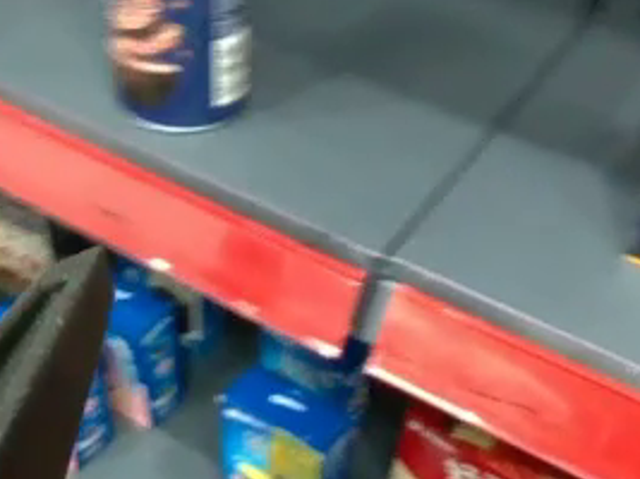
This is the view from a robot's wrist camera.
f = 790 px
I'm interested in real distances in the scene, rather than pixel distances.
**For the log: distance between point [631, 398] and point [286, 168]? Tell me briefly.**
Close to 17.4 cm.

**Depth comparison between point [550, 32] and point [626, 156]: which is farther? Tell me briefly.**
Farther: point [550, 32]

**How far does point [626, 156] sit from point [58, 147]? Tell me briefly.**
26.6 cm or so.

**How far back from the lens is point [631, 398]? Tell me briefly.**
Estimated at 26.6 cm.

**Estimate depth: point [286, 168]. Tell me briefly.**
Looks like 35.2 cm.

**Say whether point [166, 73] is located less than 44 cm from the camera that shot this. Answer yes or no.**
yes

